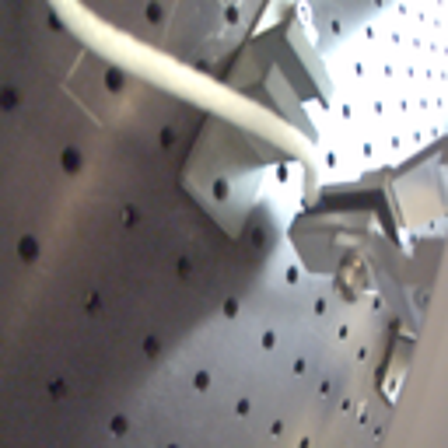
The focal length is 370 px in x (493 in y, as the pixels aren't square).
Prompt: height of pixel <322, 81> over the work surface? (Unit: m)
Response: 0.027 m

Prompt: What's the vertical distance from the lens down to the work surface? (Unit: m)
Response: 0.111 m

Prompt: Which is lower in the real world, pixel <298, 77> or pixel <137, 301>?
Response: pixel <137, 301>

